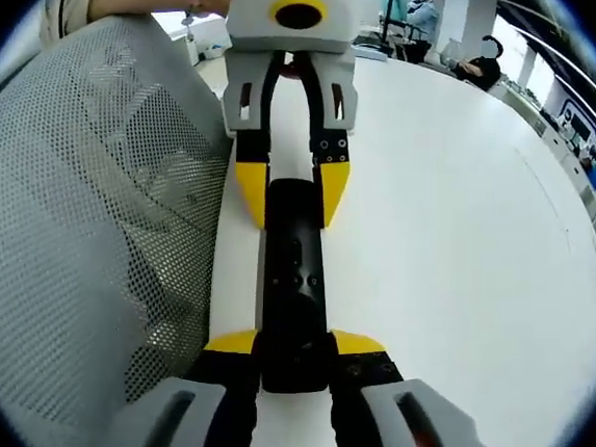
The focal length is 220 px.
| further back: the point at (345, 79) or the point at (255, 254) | The point at (255, 254). |
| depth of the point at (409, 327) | 0.128 meters. |
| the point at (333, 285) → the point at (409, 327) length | 0.065 meters. |
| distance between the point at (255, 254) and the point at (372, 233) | 0.094 meters. |
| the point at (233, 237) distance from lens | 0.167 meters. |
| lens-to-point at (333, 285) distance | 0.147 meters. |
